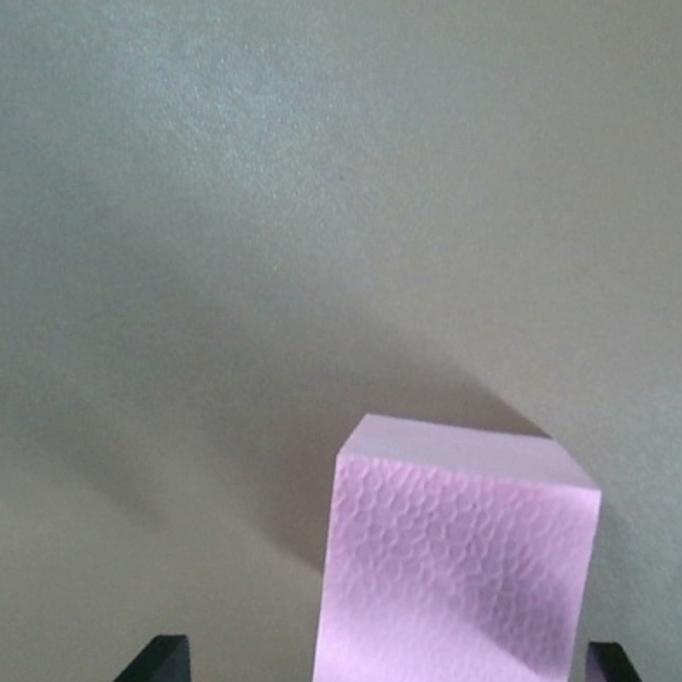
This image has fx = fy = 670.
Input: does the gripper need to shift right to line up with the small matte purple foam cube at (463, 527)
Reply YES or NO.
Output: YES
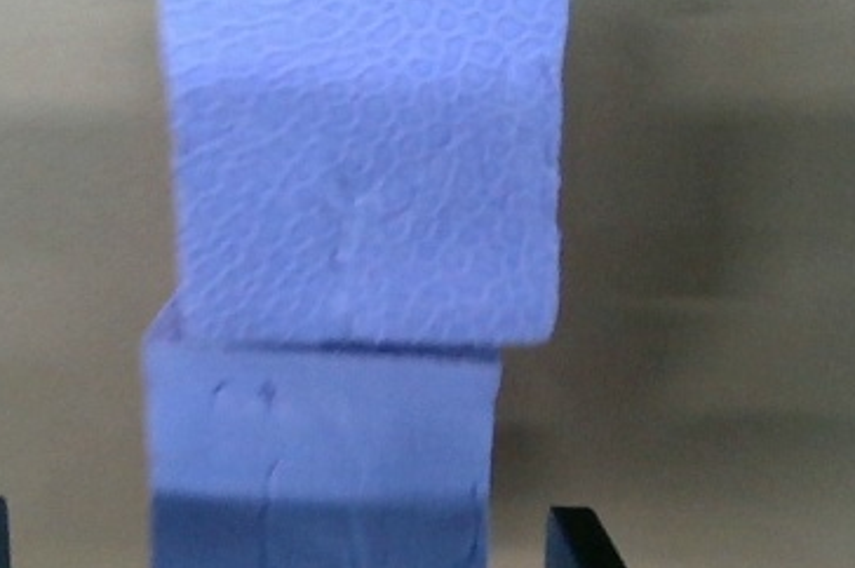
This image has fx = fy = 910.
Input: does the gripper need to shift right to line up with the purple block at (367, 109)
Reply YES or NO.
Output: YES
